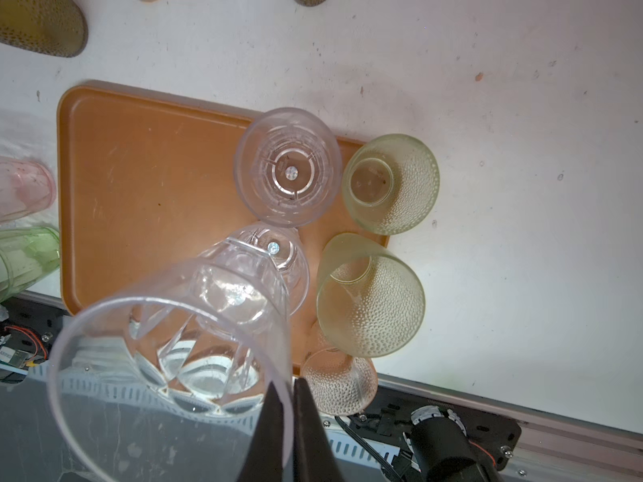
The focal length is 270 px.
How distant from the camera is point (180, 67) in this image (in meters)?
0.265

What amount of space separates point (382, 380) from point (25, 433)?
550 millimetres

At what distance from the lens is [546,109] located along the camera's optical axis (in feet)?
0.961

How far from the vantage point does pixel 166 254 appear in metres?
0.305

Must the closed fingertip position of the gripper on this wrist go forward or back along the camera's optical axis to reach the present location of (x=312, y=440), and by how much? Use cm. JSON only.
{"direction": "back", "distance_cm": 2.7}

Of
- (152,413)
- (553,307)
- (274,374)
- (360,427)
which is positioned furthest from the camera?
(360,427)

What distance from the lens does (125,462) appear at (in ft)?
0.314

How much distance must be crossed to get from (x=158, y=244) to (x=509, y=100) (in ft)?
1.304

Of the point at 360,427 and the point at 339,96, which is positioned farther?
the point at 360,427

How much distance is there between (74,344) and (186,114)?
9.93 inches

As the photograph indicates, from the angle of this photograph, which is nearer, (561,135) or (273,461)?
(273,461)

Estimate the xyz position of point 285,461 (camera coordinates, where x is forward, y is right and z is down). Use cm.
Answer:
(6.7, -0.9, 5.2)

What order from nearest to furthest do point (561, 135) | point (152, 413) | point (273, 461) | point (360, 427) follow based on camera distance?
point (273, 461), point (152, 413), point (561, 135), point (360, 427)

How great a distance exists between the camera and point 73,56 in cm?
25.4

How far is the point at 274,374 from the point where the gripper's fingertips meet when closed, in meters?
0.014

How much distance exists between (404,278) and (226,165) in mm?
210

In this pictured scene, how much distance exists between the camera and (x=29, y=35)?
0.201 meters

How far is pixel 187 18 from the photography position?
25.6 cm

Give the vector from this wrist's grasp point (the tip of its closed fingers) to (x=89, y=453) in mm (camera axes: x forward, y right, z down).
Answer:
(-5, -71, 23)

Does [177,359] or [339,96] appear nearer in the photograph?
[177,359]

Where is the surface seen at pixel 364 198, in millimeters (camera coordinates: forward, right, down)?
(298, 43, -42)

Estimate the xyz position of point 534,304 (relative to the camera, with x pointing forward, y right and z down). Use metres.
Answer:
(0.339, 0.234, 0.066)

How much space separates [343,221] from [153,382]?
231 millimetres

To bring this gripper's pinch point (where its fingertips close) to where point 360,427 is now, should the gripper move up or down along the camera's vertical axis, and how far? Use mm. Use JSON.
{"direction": "down", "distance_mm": 177}

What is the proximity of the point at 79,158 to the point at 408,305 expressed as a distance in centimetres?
37.5

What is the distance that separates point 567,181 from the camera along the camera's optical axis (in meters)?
0.309

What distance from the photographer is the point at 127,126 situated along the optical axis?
0.272m
